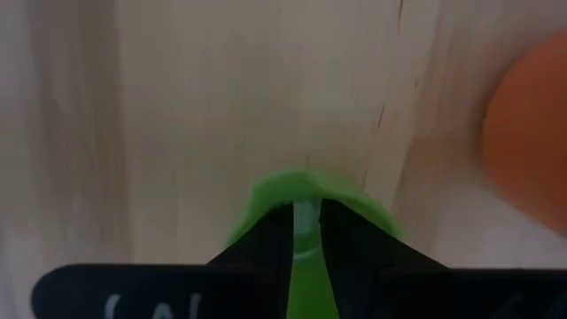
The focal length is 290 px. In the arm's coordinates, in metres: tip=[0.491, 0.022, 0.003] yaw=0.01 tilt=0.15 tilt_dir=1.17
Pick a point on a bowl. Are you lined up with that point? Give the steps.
Bowl: at (306, 190)
Spot straight below the gripper: (310, 210)
Offset right in the picture ~ -0.002 m
Offset up in the picture ~ 0.008 m
Picture right, in the arm's axes = (cos(yaw), sin(yaw)) = (cos(0.01), sin(0.01)) = (1.000, 0.010)
Picture up, in the arm's axes = (-sin(yaw), cos(yaw)) = (-0.010, 1.000)
Move = offset right * picture right + offset up * picture up = -0.002 * (1.000, 0.010) + 0.008 * (-0.010, 1.000) = (-0.002, 0.008) m
New position = tip + move = (0.491, 0.022) + (-0.002, 0.008) = (0.489, 0.030) m
Length of the move = sqrt((-0.002)**2 + 0.008**2) = 0.008 m
Lined up (within 0.02 m)? 0.008 < 0.02, so yes
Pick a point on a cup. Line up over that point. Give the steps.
Cup: at (306, 258)
Spot straight below the gripper: (310, 210)
Offset right in the picture ~ -0.002 m
Offset up in the picture ~ -0.021 m
Picture right, in the arm's axes = (cos(yaw), sin(yaw)) = (cos(0.01), sin(0.01)) = (1.000, 0.010)
Picture up, in the arm's axes = (-sin(yaw), cos(yaw)) = (-0.010, 1.000)
Move = offset right * picture right + offset up * picture up = -0.002 * (1.000, 0.010) + (-0.021) * (-0.010, 1.000) = (-0.002, -0.021) m
New position = tip + move = (0.491, 0.022) + (-0.002, -0.021) = (0.489, 0.001) m
Length of the move = sqrt((-0.002)**2 + (-0.021)**2) = 0.021 m
Lined up before the move (within 0.02 m)? 0.021 >= 0.02, so no
